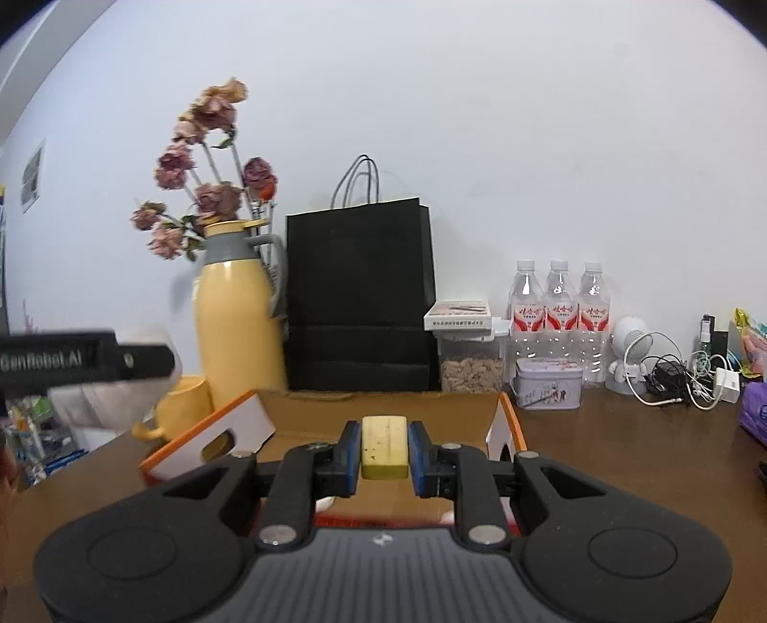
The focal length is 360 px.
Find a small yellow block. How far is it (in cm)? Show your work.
Location: (385, 445)
Edge pixels: (385, 415), (385, 479)
Span in pixels = 479 - 415 = 64 px
Actual span ≈ 2.3 cm
Distance = focal length * actual span / span in pixels = 360 * 2.3 / 64 = 12.9 cm
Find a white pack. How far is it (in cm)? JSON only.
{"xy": [110, 397], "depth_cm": 10.6}
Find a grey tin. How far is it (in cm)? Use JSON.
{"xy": [545, 383], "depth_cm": 50.0}
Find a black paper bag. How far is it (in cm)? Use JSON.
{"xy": [359, 306], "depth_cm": 58.4}
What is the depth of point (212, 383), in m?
0.506
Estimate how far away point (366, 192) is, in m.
0.642
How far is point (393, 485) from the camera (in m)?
0.356
